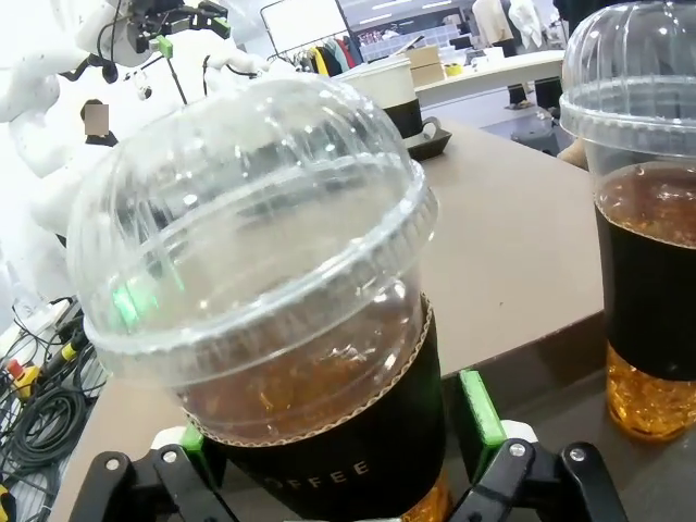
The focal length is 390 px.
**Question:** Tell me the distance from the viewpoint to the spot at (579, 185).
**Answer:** 381 mm

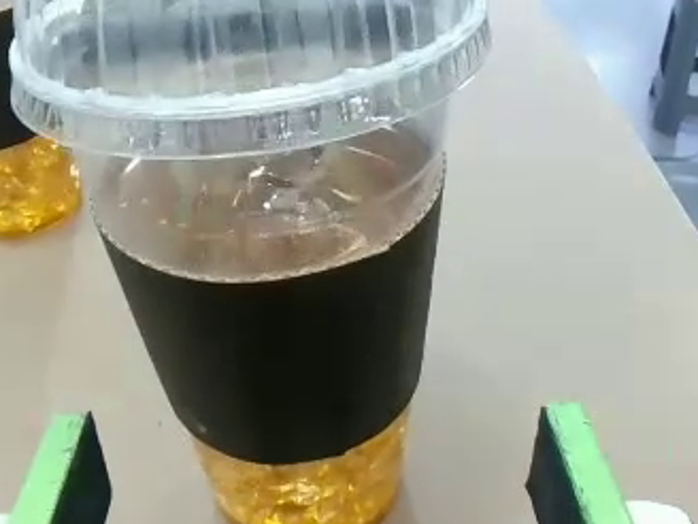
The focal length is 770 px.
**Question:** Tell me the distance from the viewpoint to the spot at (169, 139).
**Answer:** 109 mm

